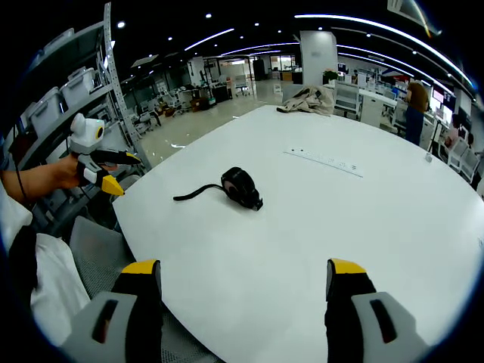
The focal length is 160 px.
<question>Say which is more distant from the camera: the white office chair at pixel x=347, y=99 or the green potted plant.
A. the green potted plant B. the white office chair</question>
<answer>A</answer>
